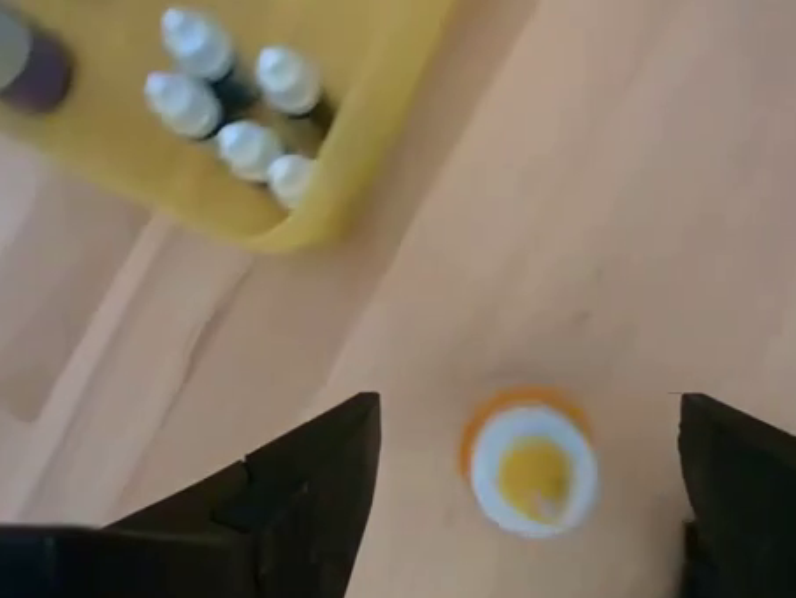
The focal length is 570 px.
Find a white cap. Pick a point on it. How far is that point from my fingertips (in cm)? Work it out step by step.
Where the fingertips would meet: at (514, 422), depth ~ 11.0 cm
White cap: at (287, 72), depth ~ 19.0 cm
Ahead = object depth - fingertip depth = 19.0 - 11.0 = 8.0 cm
Right of the fingertips ~ -6.9 cm
Down from the fingertips ~ -10.3 cm
Straight-line distance = sqrt(ahead**2 + right**2 + down**2) = sqrt(8.0**2 + (-6.9)**2 + (-10.3)**2) = 14.8 cm
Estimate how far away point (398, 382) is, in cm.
22.4
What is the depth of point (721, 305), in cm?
22.3
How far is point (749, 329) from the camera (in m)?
0.222
